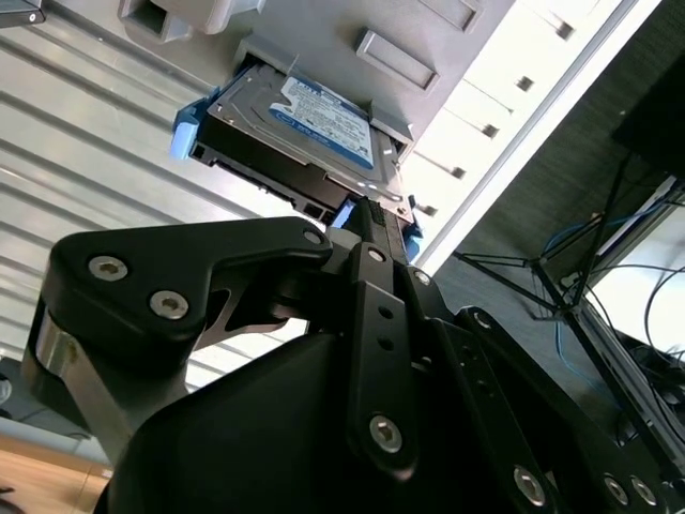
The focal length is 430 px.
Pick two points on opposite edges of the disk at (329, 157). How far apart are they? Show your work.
Actual size ≈ 9.7 cm
Endpoints: (216, 99), (405, 196)
Size in pixels = √((405 - 216)² + (196 - 99)²) = 212 px
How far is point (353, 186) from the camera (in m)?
0.189
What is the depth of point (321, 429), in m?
0.068
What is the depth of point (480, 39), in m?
0.283
